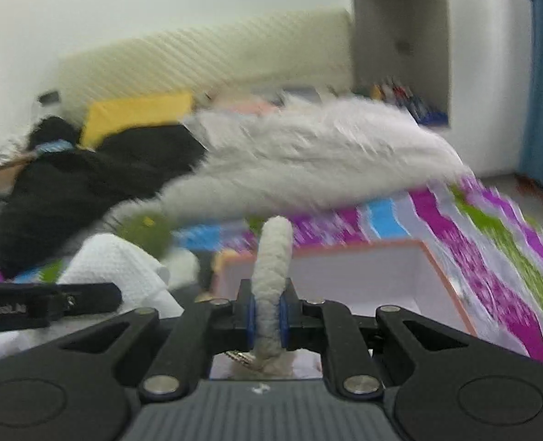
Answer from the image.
Q: Find out if the box at 445,284 is farther than 93cm from the camera
A: Nope
Q: Not the pixel distance, the real one: how far is the box at 445,284 from pixel 133,98?
A: Approximately 189.1cm.
Q: depth of pixel 333,350
A: Approximately 7.2cm.
